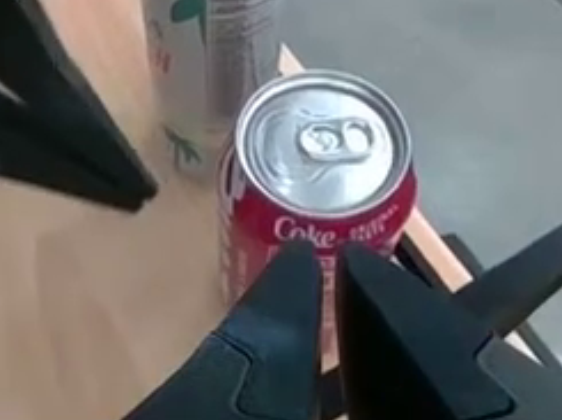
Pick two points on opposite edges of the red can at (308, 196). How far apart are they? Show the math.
Physical size ≈ 5.9 cm
Edge pixels: (225, 152), (394, 243)
Size in the image = √((394 − 225)² + (243 − 152)²) = 192 px
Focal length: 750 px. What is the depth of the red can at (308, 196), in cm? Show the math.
Distance = focal length × physical size / size in the image = 750 × 5.9 / 192 = 23.0 cm
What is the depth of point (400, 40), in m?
1.558
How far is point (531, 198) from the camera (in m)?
1.364
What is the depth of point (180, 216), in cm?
34.8
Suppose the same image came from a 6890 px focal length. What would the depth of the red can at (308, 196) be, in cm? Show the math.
Distance = focal length × physical size / size in the image = 6890 × 5.9 / 192 = 211.7 cm
